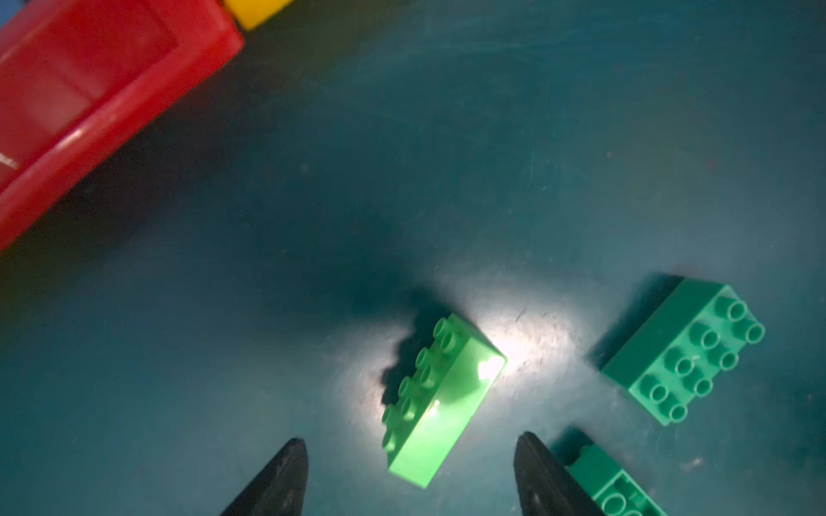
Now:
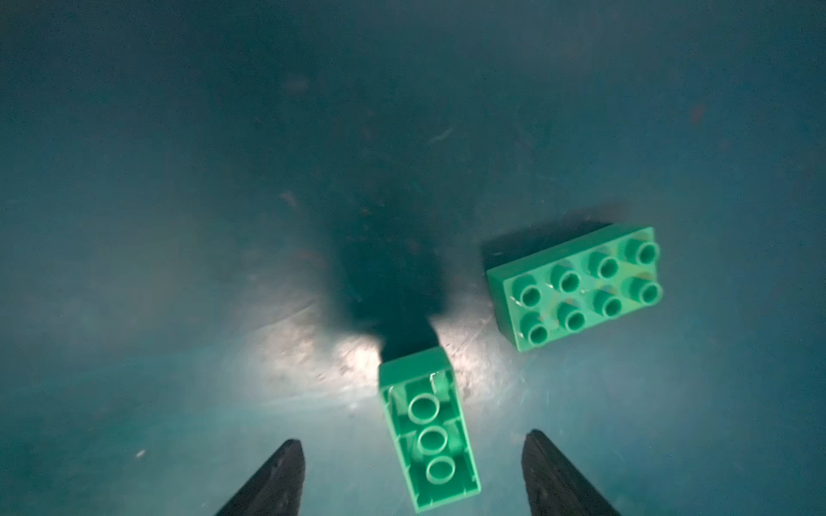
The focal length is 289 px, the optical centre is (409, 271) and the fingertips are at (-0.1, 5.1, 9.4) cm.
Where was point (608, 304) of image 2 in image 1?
[724, 358]
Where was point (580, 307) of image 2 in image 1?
[702, 372]
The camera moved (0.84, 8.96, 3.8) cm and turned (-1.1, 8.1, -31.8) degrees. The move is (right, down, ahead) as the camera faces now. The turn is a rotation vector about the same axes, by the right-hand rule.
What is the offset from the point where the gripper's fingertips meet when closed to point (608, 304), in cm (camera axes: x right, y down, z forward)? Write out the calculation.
Match in image 1: (724, 358)
Lens distortion: small
Without the rotation = (724, 358) rotated by (1.1, -8.1, 31.8) degrees = (569, 467)
Parallax in y = 467 − 304 = 163 px
Pixels from centre = 467 − 271 = 196 px
Depth = (focal length × move down − pixels from centre × move ahead) / parallax = (289 × 8.96 − 196 × 3.8) / 163 = (2589.44 − 744.8) / 163 = 1844.64 / 163 = 11.3 cm
Right of the camera = (x − centre x) × depth / focal length = (608 − 409) × 11.3 / 289 = 7.8 cm
Down from the camera = (y − centre y) × depth / focal length = (304 − 271) × 11.3 / 289 = 1.3 cm
Offset = (right, down, depth) − fingertips = (7.8, 1.3, 11.3) − (-0.1, 5.1, 9.4) = (7.9, -3.8, 1.9) cm
Would the fingertips close on that exact spot? no
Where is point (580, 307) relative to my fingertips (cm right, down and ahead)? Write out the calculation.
Match in image 1: (702, 372)
Lens distortion: small
Without the rotation = (702, 372) rotated by (1.1, -8.1, 31.8) degrees = (548, 469)
Parallax in y = 469 − 307 = 162 px
Pixels from centre = 469 − 271 = 198 px
Depth = (focal length × move down − pixels from centre × move ahead) / parallax = (289 × 8.96 − 198 × 3.8) / 162 = (2589.44 − 752.4) / 162 = 1837.04 / 162 = 11.3 cm
Right of the camera = (x − centre x) × depth / focal length = (580 − 409) × 11.3 / 289 = 6.7 cm
Down from the camera = (y − centre y) × depth / focal length = (307 − 271) × 11.3 / 289 = 1.4 cm
Offset = (right, down, depth) − fingertips = (6.7, 1.4, 11.3) − (-0.1, 5.1, 9.4) = (6.8, -3.7, 1.9) cm
Would the fingertips close on that exact spot? no
